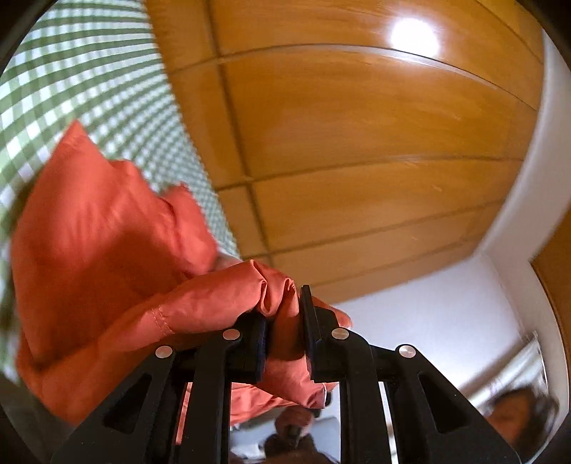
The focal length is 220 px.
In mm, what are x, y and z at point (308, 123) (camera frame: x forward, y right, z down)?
(580, 72, -346)

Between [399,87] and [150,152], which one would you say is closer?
[150,152]

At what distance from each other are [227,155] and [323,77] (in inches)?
14.29

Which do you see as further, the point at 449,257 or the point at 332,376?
the point at 449,257

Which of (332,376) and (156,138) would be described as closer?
(332,376)

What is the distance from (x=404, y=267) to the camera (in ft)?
4.396

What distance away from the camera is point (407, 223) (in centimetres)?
100.8

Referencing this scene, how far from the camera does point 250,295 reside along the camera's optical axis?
0.286 ft

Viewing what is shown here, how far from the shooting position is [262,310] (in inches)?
3.46

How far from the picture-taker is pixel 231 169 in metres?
0.643

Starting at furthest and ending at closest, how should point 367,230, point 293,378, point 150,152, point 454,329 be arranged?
point 454,329 → point 367,230 → point 150,152 → point 293,378

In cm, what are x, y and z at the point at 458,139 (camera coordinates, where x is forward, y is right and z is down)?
(67.5, 78.6, -45.7)

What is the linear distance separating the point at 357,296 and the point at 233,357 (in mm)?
1589

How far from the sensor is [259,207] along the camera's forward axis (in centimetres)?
77.0

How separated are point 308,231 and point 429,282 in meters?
1.366

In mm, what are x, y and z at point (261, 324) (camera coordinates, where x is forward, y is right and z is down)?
(83, -9, 34)

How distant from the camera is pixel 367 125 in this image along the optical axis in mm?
608

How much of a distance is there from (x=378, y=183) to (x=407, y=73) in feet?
1.490

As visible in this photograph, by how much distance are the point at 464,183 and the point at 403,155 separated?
0.561 metres

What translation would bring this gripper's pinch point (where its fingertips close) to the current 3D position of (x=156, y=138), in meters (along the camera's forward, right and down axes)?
(0.207, -0.246, -0.232)

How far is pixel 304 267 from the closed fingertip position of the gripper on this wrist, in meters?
0.980

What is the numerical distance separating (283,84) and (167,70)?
0.318 metres

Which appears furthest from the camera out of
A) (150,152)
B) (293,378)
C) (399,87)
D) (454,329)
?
(454,329)

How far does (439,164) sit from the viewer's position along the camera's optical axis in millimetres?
764

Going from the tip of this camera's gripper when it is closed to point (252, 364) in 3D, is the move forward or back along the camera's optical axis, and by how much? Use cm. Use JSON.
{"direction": "back", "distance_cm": 6.5}

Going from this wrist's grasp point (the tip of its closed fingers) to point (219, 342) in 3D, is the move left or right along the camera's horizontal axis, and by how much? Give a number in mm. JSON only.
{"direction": "left", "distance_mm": 23}

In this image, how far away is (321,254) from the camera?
3.423 feet
